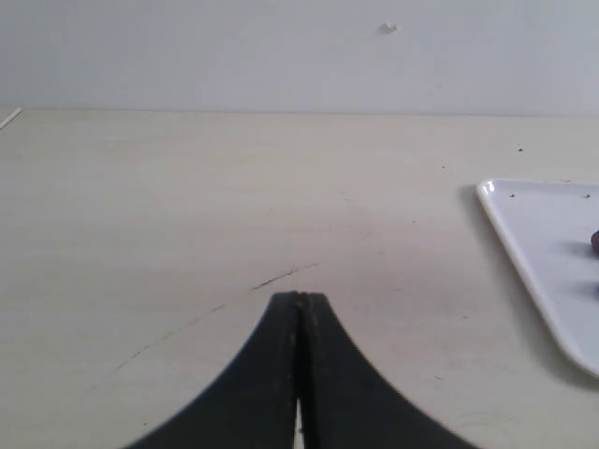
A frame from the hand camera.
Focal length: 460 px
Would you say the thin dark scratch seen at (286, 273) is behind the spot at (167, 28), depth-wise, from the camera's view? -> no
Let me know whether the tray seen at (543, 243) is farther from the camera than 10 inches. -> yes
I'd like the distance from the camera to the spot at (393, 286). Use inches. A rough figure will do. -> 15 inches
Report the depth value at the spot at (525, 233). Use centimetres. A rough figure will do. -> 45 centimetres
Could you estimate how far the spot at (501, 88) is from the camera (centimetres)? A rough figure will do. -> 68 centimetres
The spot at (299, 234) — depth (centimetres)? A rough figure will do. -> 45 centimetres
